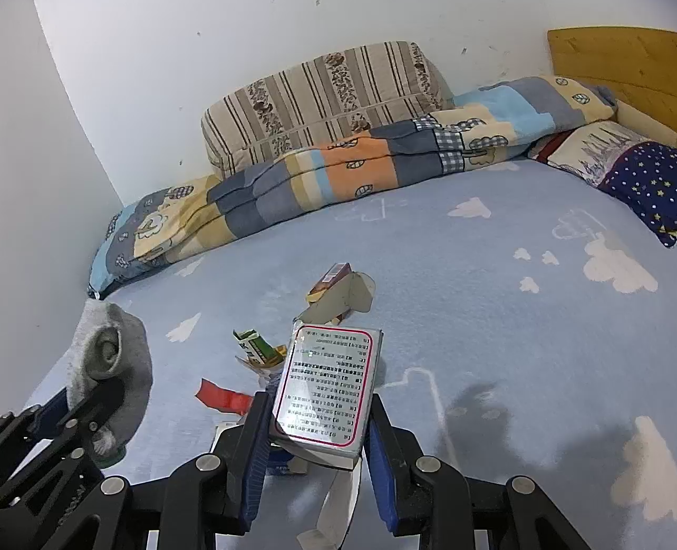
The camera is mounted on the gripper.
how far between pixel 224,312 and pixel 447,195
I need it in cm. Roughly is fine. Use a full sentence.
A straight line from pixel 224,312 to pixel 447,195 would be 52 cm long.
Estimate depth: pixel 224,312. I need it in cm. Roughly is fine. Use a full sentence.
Pixel 224,312 appears at a camera distance of 54 cm.
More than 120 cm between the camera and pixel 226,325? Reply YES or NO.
NO
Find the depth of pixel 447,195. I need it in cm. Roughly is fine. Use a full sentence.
From where the picture was taken, pixel 447,195 is about 67 cm away.
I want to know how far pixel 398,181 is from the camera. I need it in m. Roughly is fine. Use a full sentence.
The distance from the camera to pixel 398,181 is 0.77 m.
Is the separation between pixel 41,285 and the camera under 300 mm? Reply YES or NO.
NO
